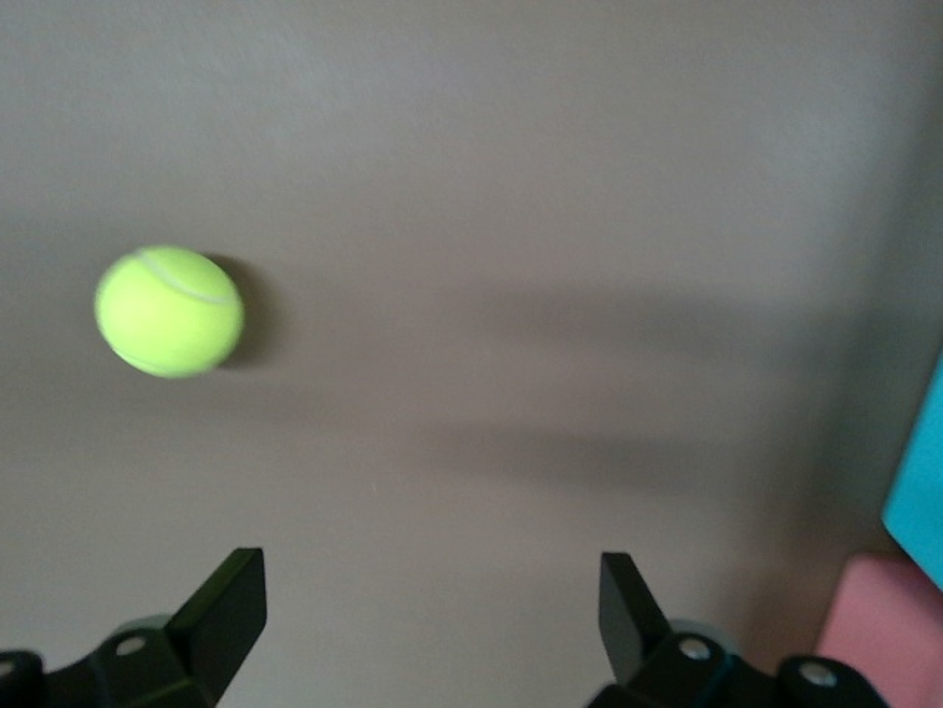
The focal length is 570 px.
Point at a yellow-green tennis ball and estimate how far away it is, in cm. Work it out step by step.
Pixel: (168, 309)
Edge pixels: (168, 247), (168, 376)
Size in the image = 376 - 247 = 129 px
True size ≈ 6.7 cm
Depth = focal length × true size / size in the image = 570 × 6.7 / 129 = 29.6 cm
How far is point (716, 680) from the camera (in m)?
0.097
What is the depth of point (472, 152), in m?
0.281
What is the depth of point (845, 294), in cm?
29.9
